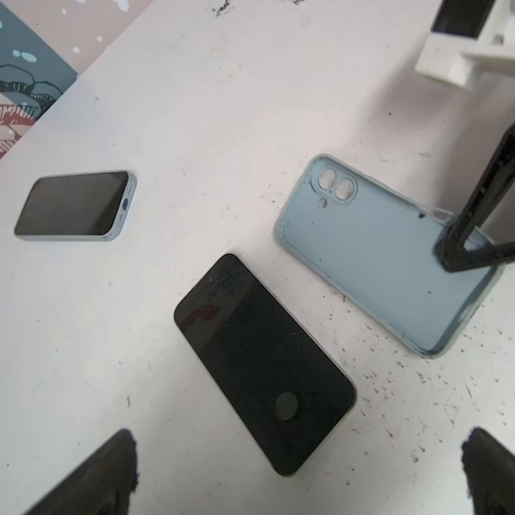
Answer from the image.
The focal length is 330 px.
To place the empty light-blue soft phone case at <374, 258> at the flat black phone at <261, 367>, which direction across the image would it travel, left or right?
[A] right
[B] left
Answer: B
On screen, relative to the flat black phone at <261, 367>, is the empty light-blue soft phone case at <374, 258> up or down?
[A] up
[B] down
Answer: A
